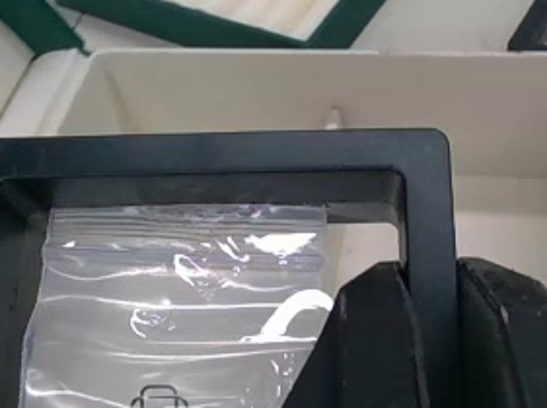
Q: closer to camera: the spot at <507, 4> or the spot at <374, 166>?
A: the spot at <374, 166>
Q: closer to camera: the spot at <145, 28> or the spot at <57, 90>?
A: the spot at <57, 90>
Q: closer to camera: the spot at <534, 238> or the spot at <88, 364>?
A: the spot at <88, 364>
Q: What distance separates the spot at <14, 232> from the camera?
A: 11.2 centimeters
Q: Now find how far the spot at <507, 4> is from the spot at <88, 364>.
A: 27.1 centimeters
